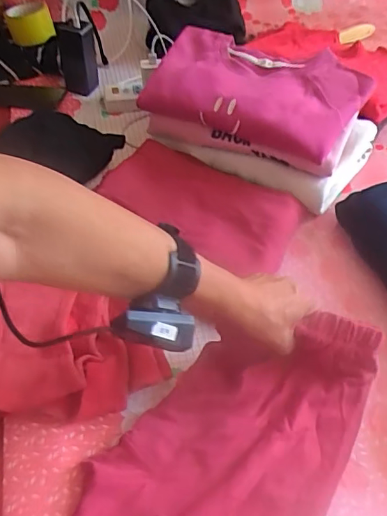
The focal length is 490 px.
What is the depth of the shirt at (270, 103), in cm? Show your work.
Endpoints: (151, 73), (351, 125)
True span ≈ 33.8 cm
Apparent span = √((351 - 151)² + (125 - 73)²) = 207 px
Distance = focal length · true span / apparent span = 490 · 33.8 / 207 = 80.0 cm
